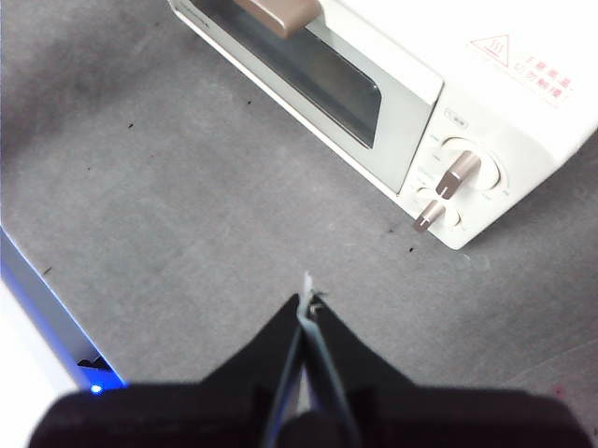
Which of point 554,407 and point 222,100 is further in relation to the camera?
point 222,100

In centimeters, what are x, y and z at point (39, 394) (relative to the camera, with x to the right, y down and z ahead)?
(-22.4, 14.4, 35.4)

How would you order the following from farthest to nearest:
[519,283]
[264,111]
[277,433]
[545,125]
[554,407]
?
[264,111]
[519,283]
[545,125]
[277,433]
[554,407]

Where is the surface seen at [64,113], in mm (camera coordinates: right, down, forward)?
(-244, -111, 427)

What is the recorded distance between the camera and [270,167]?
400mm

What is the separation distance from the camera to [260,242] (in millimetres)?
380

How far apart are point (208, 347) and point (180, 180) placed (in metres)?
0.16

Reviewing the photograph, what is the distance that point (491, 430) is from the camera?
5.3 cm

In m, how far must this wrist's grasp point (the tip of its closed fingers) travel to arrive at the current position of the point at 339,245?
0.24

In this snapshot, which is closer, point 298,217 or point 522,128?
point 522,128

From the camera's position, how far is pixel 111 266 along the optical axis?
380 millimetres

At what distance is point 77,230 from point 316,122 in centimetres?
24.1

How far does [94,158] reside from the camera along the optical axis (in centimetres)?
41.1

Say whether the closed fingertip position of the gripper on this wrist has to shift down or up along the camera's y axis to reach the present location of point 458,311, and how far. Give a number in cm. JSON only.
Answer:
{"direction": "down", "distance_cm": 4.9}

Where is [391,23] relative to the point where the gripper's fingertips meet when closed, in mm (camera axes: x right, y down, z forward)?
(40, -120, 65)

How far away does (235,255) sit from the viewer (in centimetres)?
37.8

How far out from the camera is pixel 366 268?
36.9 cm

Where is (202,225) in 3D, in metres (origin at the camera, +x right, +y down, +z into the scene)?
(-0.096, 0.002, 0.387)

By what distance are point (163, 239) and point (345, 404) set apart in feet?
1.11

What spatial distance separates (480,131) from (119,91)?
367mm

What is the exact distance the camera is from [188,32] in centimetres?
44.9

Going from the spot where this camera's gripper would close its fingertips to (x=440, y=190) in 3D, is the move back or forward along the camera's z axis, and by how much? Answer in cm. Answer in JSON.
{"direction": "forward", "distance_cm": 10.8}

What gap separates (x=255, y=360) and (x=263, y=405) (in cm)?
2.2

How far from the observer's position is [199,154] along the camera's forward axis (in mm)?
407

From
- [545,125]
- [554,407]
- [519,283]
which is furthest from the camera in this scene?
[519,283]

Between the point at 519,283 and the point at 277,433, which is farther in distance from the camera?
the point at 519,283

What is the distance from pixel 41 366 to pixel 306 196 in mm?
272
